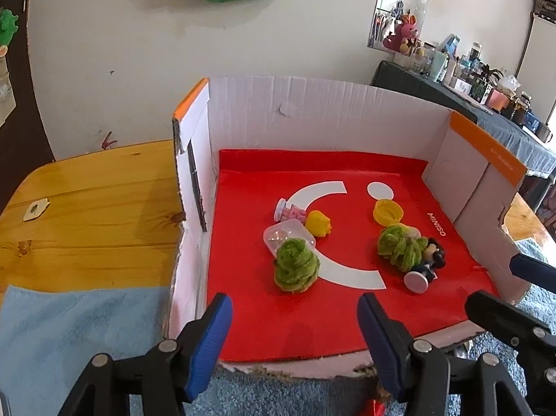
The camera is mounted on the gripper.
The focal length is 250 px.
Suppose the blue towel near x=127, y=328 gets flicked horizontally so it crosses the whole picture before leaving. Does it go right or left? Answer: right
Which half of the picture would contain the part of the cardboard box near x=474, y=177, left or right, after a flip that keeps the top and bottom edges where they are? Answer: left
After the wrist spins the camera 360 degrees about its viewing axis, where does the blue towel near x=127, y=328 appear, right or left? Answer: left
